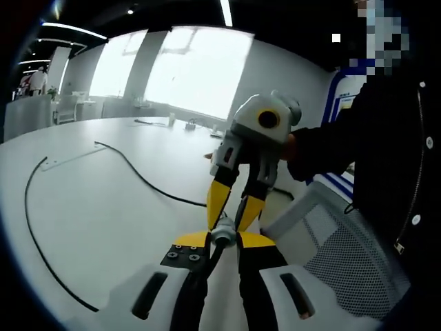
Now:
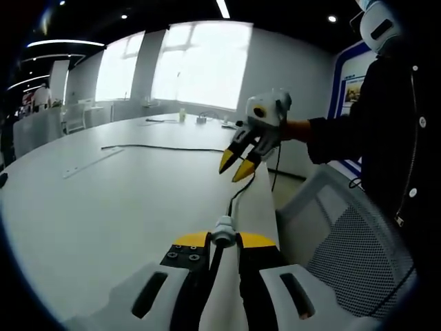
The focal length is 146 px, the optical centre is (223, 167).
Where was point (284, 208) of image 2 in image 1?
[271, 227]
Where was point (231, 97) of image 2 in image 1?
[223, 106]
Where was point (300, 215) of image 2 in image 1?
[288, 234]
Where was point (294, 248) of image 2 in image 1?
hidden
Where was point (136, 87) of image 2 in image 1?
[131, 86]
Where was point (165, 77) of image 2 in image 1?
[160, 79]
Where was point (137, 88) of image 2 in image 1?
[131, 87]
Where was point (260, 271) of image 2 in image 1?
on the gripper
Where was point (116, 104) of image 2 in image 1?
[108, 101]
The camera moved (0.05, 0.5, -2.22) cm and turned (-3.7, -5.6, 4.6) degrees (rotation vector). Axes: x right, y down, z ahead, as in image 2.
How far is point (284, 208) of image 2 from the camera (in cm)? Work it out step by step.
In image 1: (271, 227)
Lens distortion: too large to triangulate
Depth ≈ 32.3 cm
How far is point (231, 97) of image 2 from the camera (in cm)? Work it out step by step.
In image 1: (223, 106)
Lens distortion: too large to triangulate
Depth ≈ 229.3 cm
